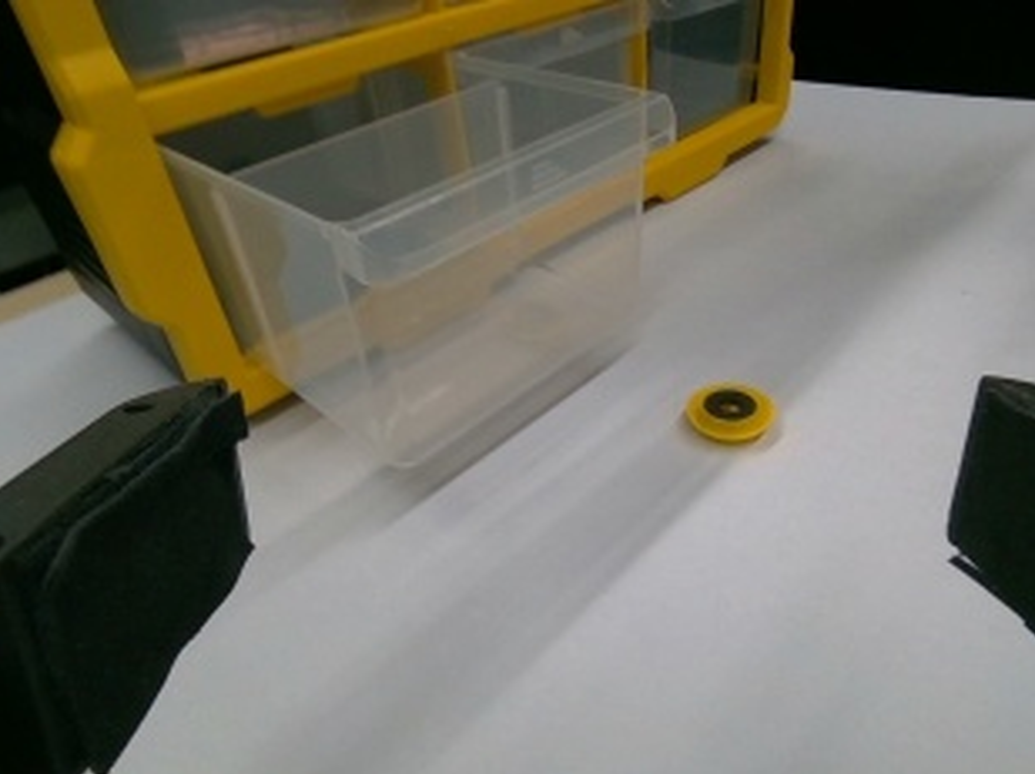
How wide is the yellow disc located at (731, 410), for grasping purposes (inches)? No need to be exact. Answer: Around 1 in.
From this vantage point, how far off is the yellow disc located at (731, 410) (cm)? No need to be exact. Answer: Around 25 cm.
